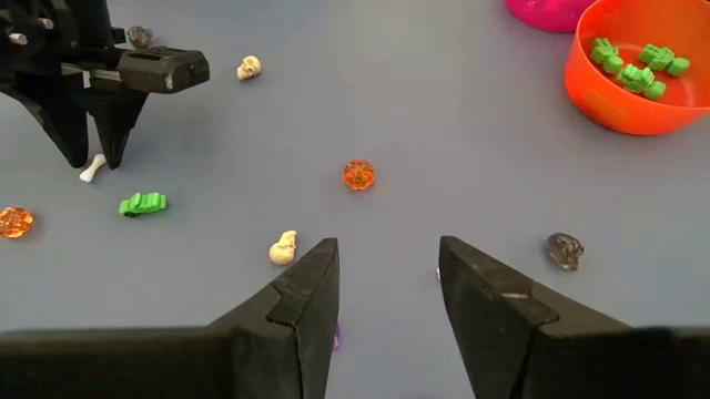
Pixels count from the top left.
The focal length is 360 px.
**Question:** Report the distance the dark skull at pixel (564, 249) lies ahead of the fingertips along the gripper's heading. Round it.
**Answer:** 0.11 metres

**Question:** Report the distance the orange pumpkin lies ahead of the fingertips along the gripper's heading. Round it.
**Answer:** 0.16 metres

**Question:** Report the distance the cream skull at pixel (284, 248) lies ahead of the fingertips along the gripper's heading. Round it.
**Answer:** 0.12 metres

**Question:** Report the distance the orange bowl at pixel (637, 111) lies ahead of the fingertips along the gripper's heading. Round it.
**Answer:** 0.16 metres

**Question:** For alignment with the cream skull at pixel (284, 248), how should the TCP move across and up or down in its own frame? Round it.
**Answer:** Left 0.06 metres, down 0.06 metres

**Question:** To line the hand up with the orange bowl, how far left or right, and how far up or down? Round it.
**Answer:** Right 0.18 metres, up 0.03 metres

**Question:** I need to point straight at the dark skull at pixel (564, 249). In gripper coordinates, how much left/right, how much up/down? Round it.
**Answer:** Right 0.12 metres, down 0.06 metres

